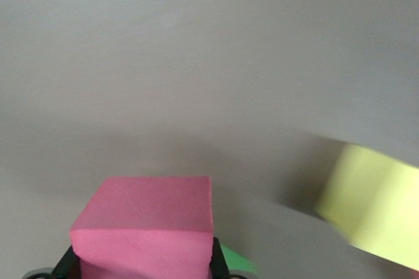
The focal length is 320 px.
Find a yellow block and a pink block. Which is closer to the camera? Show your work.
Yellow block: pixel (382, 212), depth: about 20.8 cm
Pink block: pixel (146, 261), depth: about 13.6 cm
Depths: 13.6 < 20.8
Closer: pink block
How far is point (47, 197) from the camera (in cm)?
27.5
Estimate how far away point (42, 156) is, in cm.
26.8
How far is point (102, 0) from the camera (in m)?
0.239
